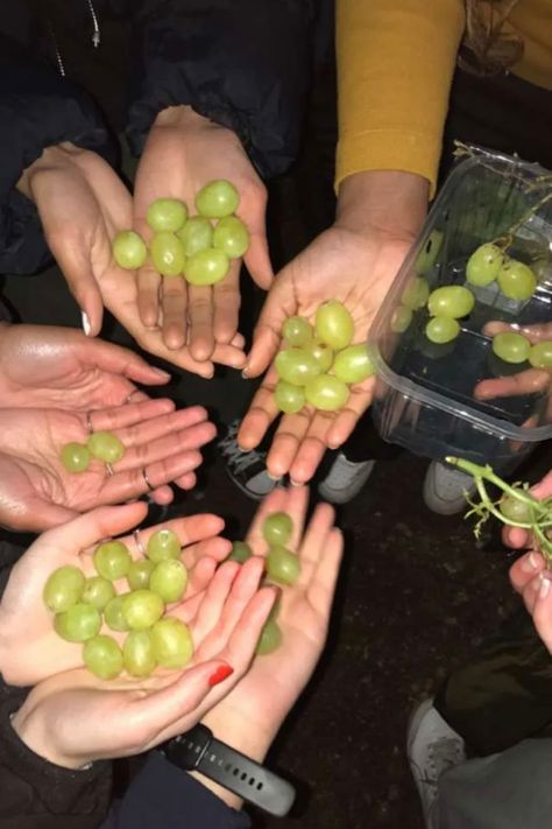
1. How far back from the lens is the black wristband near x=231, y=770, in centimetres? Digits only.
84.2
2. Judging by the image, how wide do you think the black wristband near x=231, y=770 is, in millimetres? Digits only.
24
